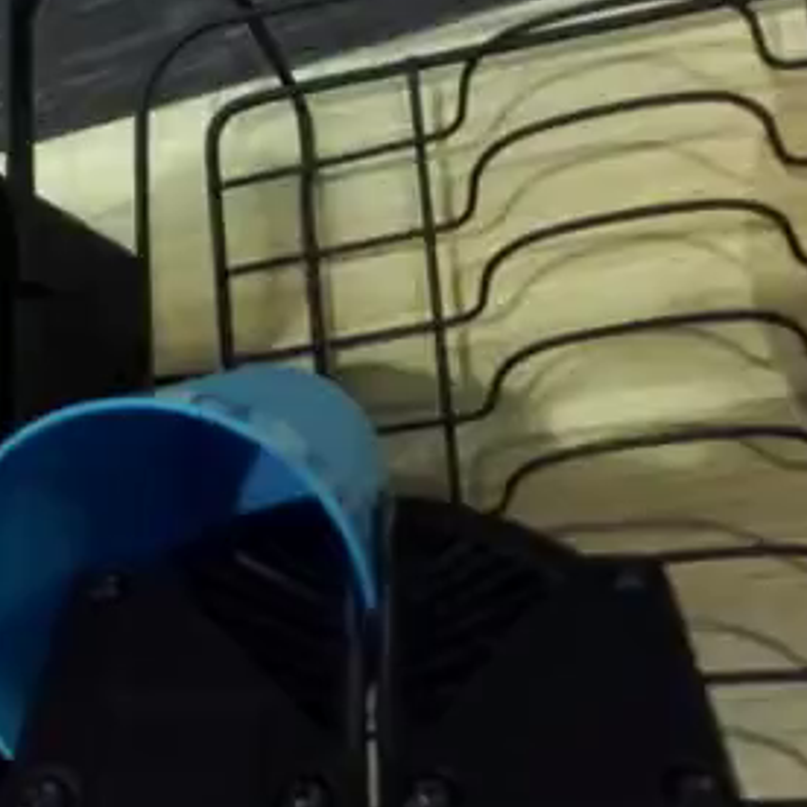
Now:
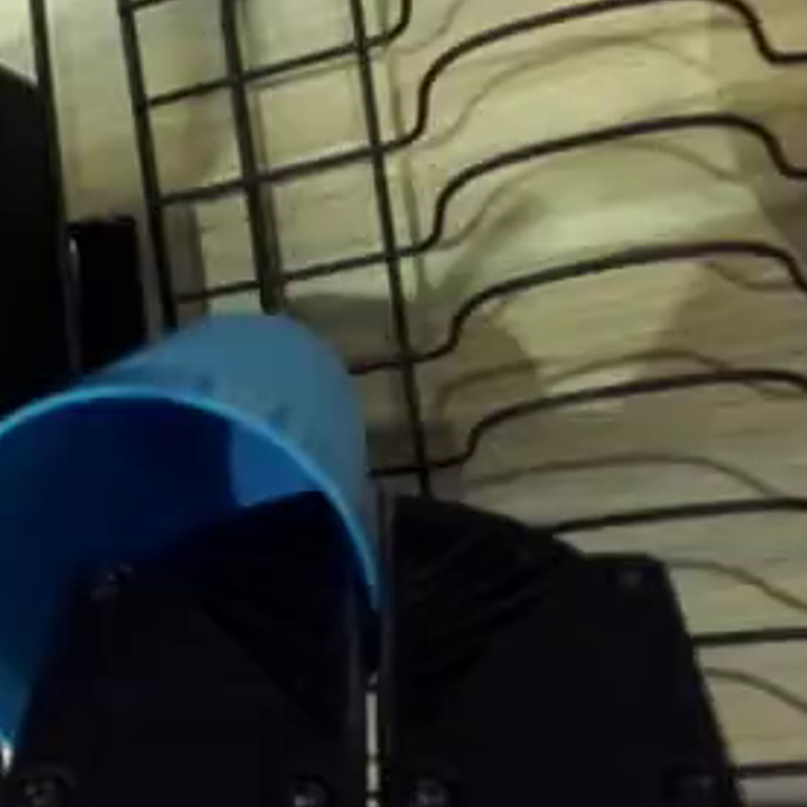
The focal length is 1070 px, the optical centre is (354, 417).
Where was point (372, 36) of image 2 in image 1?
[438, 223]
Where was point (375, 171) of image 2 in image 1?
[436, 342]
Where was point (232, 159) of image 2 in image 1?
[303, 325]
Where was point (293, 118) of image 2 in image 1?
[361, 292]
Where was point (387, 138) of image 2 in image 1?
[448, 314]
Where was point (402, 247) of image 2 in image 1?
[458, 413]
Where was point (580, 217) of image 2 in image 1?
[626, 396]
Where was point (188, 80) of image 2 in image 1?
[267, 253]
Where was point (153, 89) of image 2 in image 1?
[234, 259]
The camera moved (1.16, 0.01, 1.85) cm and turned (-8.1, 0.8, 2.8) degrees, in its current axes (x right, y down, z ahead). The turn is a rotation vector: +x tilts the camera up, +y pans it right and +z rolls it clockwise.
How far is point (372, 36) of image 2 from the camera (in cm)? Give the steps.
Match in image 1: (438, 223)
Lens distortion: small
With the camera's turn undone = (438, 223) rotated by (8.1, -0.8, -2.8) degrees = (412, 58)
Disparity in x = 412 - 372 = 40 px
Pixels from centre = 412 - 354 = 58 px
Depth = (focal length * move right - pixels from centre * move ahead) / disparity = (1070 * 1.16 - 58 * 1.85) / 40 = (1241.2 - 107.3) / 40 = 1133.9 / 40 = 28.3 cm
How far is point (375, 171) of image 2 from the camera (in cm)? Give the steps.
Match in image 1: (436, 342)
Lens distortion: small
With the camera's turn undone = (436, 342) rotated by (8.1, -0.8, -2.8) degrees = (415, 184)
Disparity in x = 415 - 375 = 40 px
Pixels from centre = 415 - 354 = 61 px
Depth = (focal length * move right - pixels from centre * move ahead) / disparity = (1070 * 1.16 - 61 * 1.85) / 40 = (1241.2 - 112.85) / 40 = 1128.35 / 40 = 28.2 cm
